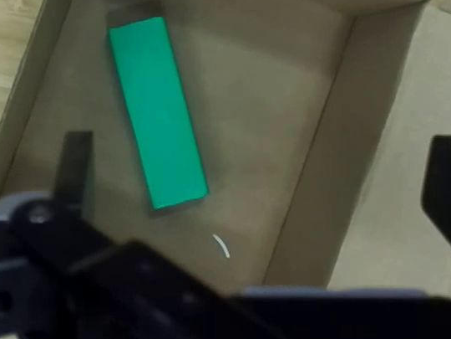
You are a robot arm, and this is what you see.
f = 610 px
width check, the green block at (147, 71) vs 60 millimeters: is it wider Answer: no
